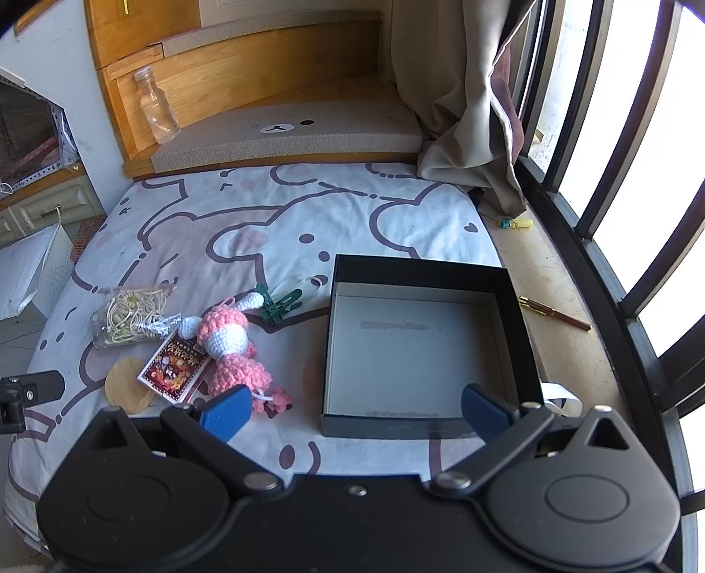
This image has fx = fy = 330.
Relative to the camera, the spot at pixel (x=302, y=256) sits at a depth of four hundred thirty-two millimetres.
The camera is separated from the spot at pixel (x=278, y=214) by four hundred eighty-seven millimetres.
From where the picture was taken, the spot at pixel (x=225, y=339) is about two hundred ninety-one millimetres away.
